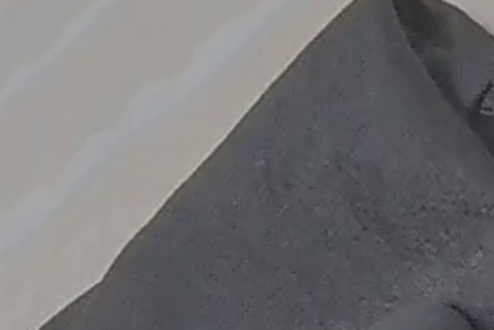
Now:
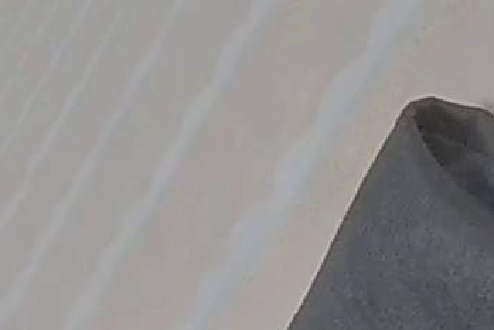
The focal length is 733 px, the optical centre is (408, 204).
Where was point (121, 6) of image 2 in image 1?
out of view
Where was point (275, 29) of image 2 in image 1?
out of view
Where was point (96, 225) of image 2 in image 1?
out of view
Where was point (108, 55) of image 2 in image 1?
out of view
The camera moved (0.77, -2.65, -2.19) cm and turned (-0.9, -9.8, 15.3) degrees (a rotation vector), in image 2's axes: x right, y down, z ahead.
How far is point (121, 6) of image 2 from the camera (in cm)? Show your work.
Match in image 1: out of view, so can't triangulate
Estimated depth ≈ 40.6 cm
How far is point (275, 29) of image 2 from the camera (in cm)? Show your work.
Match in image 1: out of view, so can't triangulate
Estimated depth ≈ 26.6 cm
